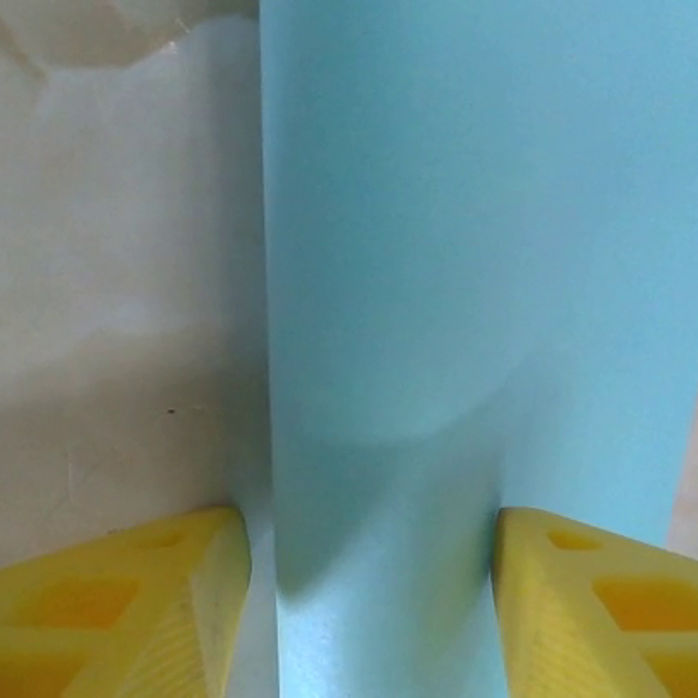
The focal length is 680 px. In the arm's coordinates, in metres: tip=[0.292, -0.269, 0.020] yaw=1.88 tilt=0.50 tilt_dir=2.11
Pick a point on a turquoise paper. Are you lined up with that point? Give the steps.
Turquoise paper: at (520, 64)
Spot straight below the gripper: (364, 538)
Error right in the image ≈ 0.019 m
Error up in the image ≈ 0.062 m
Image right, in the arm's axes = (cos(yaw), sin(yaw)) = (cos(1.88), sin(1.88)) = (-0.304, 0.953)
Image up, in the arm's axes = (-sin(yaw), cos(yaw)) = (-0.953, -0.304)
Move = error right × image right + error up × image up = 0.019 × (-0.304, 0.953) + 0.062 × (-0.953, -0.304) = (-0.065, -0.001) m
Target = tip + move = (0.292, -0.269) + (-0.065, -0.001) = (0.227, -0.270) m
Distance to move = √((-0.065)² + (-0.001)²) = 0.065 m
Lined up (within 0.02 m)? 0.065 ≥ 0.02, so no
